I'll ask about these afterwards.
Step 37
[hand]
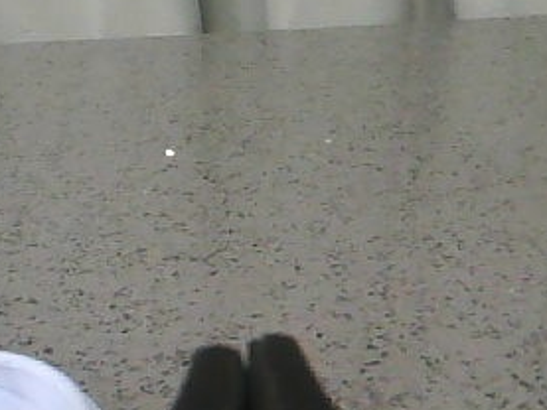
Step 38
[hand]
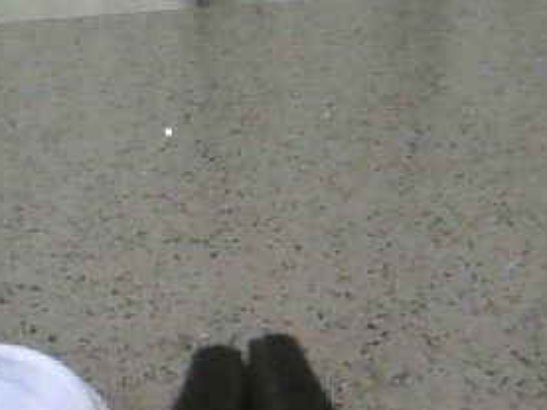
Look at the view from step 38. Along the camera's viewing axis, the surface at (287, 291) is thirty-two centimetres out.
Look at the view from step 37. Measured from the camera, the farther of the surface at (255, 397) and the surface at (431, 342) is the surface at (431, 342).
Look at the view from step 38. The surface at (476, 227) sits thirty-four centimetres from the camera.
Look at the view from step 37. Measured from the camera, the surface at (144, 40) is sixty-two centimetres away.
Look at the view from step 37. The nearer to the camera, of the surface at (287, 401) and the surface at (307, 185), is the surface at (287, 401).
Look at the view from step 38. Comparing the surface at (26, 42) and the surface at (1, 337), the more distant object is the surface at (26, 42).
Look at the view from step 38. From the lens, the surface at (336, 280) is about thirty-two centimetres away.
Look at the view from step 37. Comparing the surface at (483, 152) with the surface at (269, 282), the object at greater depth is the surface at (483, 152).
